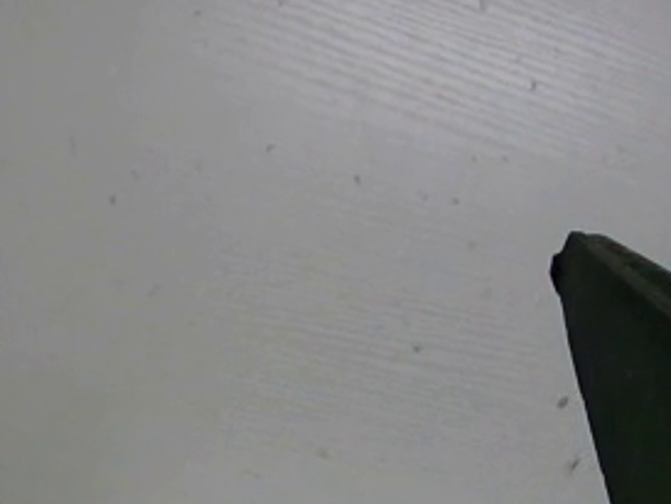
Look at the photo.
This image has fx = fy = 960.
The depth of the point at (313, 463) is 0.39 metres.
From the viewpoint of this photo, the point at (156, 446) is 0.38 metres away.
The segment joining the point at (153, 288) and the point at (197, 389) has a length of 0.04 metres.
